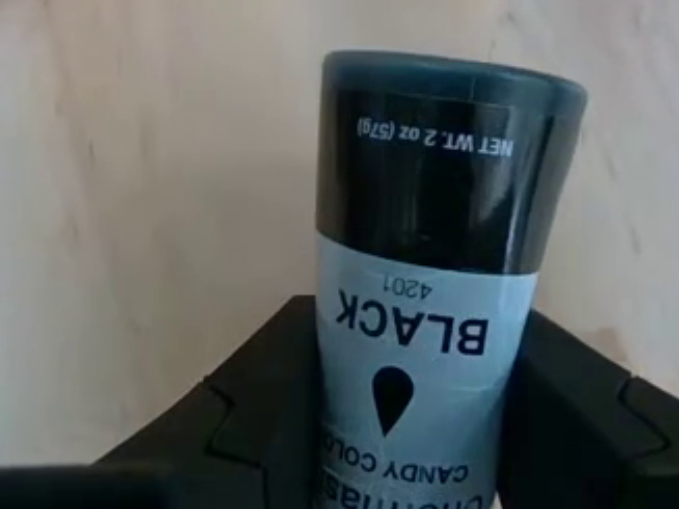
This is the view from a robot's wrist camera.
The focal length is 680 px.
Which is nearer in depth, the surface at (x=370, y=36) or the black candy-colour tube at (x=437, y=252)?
the black candy-colour tube at (x=437, y=252)
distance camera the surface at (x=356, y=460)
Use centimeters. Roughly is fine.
about 9 cm
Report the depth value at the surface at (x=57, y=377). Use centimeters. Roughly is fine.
about 14 cm
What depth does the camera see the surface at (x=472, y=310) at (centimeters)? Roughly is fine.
about 8 cm
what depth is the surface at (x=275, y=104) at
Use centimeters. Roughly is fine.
about 13 cm
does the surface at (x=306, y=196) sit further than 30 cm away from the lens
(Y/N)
N
